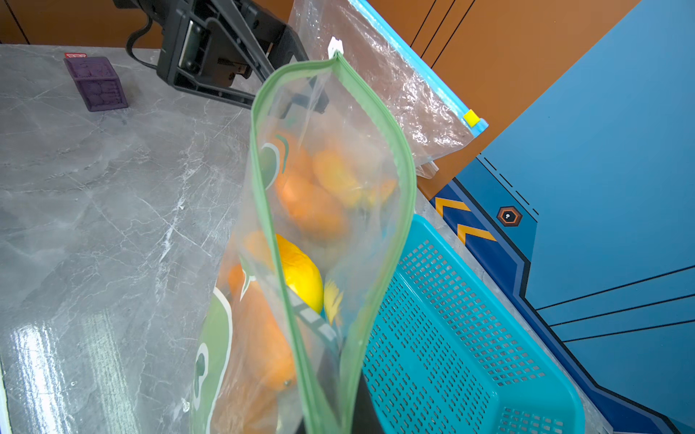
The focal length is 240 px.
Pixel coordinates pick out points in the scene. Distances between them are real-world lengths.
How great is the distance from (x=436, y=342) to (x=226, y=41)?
1.576 feet

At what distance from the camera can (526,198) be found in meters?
0.49

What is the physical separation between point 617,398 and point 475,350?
344mm

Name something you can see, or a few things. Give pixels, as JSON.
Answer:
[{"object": "mango", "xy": [300, 277]}]

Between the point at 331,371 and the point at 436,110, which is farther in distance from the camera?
the point at 436,110

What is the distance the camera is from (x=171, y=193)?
0.39 meters

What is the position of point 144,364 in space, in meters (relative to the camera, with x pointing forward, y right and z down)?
(0.279, -0.224, 0.163)

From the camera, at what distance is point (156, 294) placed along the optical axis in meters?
0.32

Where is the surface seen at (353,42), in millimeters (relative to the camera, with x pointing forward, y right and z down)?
(282, 15, -183)

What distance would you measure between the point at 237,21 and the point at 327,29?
172mm

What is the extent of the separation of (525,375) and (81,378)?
0.58 meters

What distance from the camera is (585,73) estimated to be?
0.38 metres

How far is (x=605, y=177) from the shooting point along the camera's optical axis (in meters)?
0.40

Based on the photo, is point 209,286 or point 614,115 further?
point 614,115

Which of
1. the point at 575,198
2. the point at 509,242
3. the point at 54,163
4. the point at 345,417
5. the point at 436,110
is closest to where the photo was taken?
the point at 345,417

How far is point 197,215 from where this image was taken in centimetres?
38.9

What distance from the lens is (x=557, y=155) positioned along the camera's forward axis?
43.4 centimetres

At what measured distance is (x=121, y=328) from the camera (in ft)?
0.94
